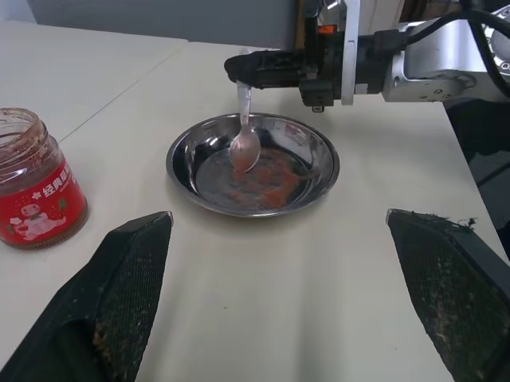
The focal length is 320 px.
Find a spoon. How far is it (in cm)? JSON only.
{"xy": [245, 146], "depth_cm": 26.9}
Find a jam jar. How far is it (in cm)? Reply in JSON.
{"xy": [43, 202], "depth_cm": 19.4}
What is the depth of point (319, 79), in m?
0.25
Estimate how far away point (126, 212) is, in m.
0.24
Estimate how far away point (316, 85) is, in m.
0.26
